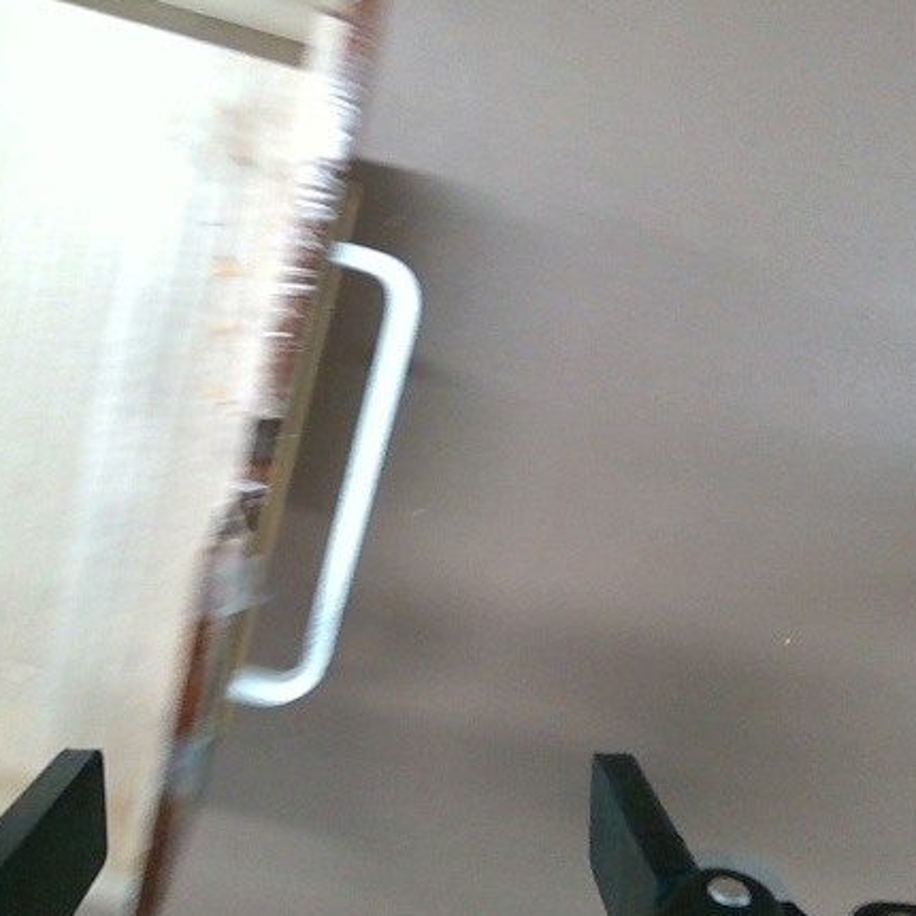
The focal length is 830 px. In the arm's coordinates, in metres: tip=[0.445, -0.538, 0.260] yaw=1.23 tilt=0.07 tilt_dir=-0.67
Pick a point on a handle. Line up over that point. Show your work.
Handle: at (260, 687)
Going straight down, the gripper lands at: (394, 507)
Gap right in the image ≈ -0.045 m
Gap up in the image ≈ -0.036 m
Image right, in the arm's axes = (cos(yaw), sin(yaw)) = (cos(1.23), sin(1.23)) = (0.334, 0.942)
Image up, in the arm's axes = (-sin(yaw), cos(yaw)) = (-0.942, 0.334)
Move = gap right · image right + gap up · image up = -0.045 · (0.334, 0.942) + (-0.036) · (-0.942, 0.334) = (0.019, -0.054) m
Target = tip + move = (0.445, -0.538) + (0.019, -0.054) = (0.464, -0.592) m
Length of the move = √(0.019² + (-0.054)²) = 0.057 m
Lined up already (within 0.02 m)? 0.057 ≥ 0.02, so no
